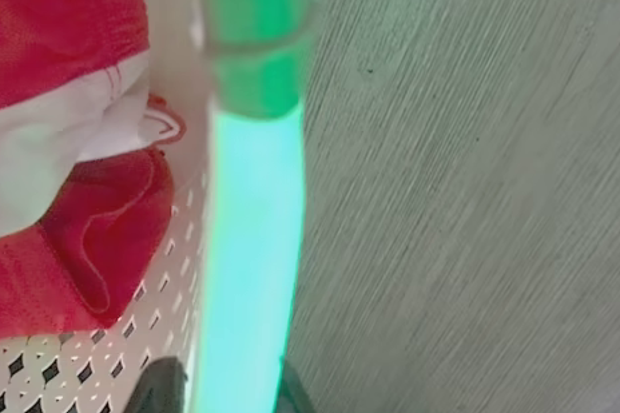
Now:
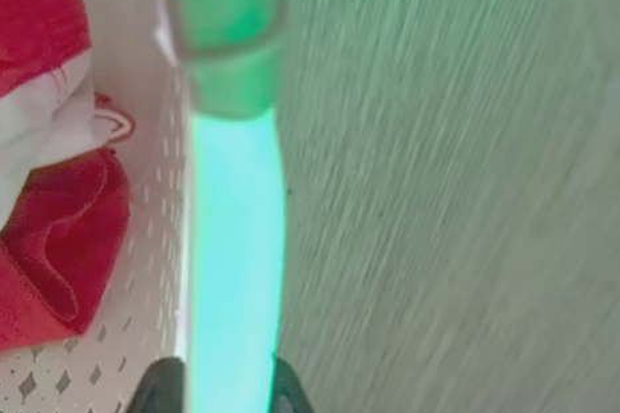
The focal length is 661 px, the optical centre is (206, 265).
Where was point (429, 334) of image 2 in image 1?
[456, 206]
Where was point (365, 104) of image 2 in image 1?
[433, 10]
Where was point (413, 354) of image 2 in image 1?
[441, 224]
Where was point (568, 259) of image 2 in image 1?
[565, 148]
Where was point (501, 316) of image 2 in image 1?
[512, 193]
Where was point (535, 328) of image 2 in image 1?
[535, 206]
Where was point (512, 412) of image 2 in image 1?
[511, 282]
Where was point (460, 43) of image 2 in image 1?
out of view
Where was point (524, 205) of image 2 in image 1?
[538, 100]
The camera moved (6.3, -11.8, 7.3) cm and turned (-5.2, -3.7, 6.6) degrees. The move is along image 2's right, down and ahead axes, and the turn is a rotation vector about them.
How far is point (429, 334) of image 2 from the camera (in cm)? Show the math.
Match in image 1: (456, 206)
Lens distortion: small
Without the rotation = (456, 206) rotated by (5.2, 3.7, -6.6) degrees = (498, 110)
Disparity in y = 110 - 334 = -224 px
Pixels from centre = 110 - 265 = -155 px
Depth = (focal length · move down - pixels from centre · move ahead) / disparity = (661 · (-11.8) - (-155) · 7.3) / (-224) = (-7799.8 - (-1131.5)) / (-224) = -6668.3 / (-224) = 29.8 cm
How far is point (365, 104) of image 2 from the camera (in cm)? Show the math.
Match in image 1: (433, 10)
Lens distortion: small
Without the rotation = (433, 10) rotated by (5.2, 3.7, -6.6) degrees = (456, -98)
Disparity in y = -98 - 104 = -202 px
Pixels from centre = -98 - 265 = -363 px
Depth = (focal length · move down - pixels from centre · move ahead) / disparity = (661 · (-11.8) - (-363) · 7.3) / (-202) = (-7799.8 - (-2649.9)) / (-202) = -5149.9 / (-202) = 25.5 cm
